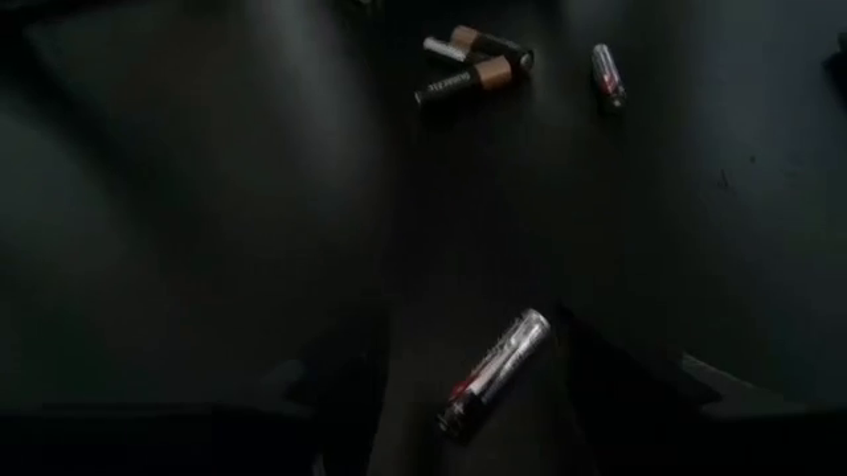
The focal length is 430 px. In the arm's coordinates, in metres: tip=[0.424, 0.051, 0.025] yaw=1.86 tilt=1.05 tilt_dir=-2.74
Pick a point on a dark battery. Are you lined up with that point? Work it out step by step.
Dark battery: at (474, 394)
Spot straight below the gripper: (481, 364)
Offset right in the image ≈ -0.003 m
Offset up in the image ≈ -0.009 m
Image right, in the arm's axes = (cos(yaw), sin(yaw)) = (cos(1.86), sin(1.86)) = (-0.285, 0.958)
Image up, in the arm's axes = (-sin(yaw), cos(yaw)) = (-0.958, -0.285)
Move = offset right * image right + offset up * image up = -0.003 * (-0.285, 0.958) + (-0.009) * (-0.958, -0.285) = (0.009, 0.000) m
New position = tip + move = (0.424, 0.051) + (0.009, 0.000) = (0.433, 0.051) m
Length of the move = sqrt(0.009^2 + 0.000^2) = 0.009 m
Lined up (within 0.02 m)? 0.009 < 0.02, so yes
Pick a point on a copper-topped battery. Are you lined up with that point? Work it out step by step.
Copper-topped battery: at (469, 39)
Spot straight below the gripper: (481, 364)
Offset right in the image ≈ 0.008 m (measured in the arm's xy plane; from this camera angle, the point appears left of the landing spot)
Offset up in the image ≈ 0.178 m
Image right, in the arm's axes = (cos(yaw), sin(yaw)) = (cos(1.86), sin(1.86)) = (-0.285, 0.958)
Image up, in the arm's axes = (-sin(yaw), cos(yaw)) = (-0.958, -0.285)
Move = offset right * image right + offset up * image up = 0.008 * (-0.285, 0.958) + 0.178 * (-0.958, -0.285) = (-0.173, -0.043) m
New position = tip + move = (0.424, 0.051) + (-0.173, -0.043) = (0.251, 0.008) m
Length of the move = sqrt((-0.173)^2 + (-0.043)^2) = 0.178 m
Lined up (within 0.02 m)? 0.178 >= 0.02, so no
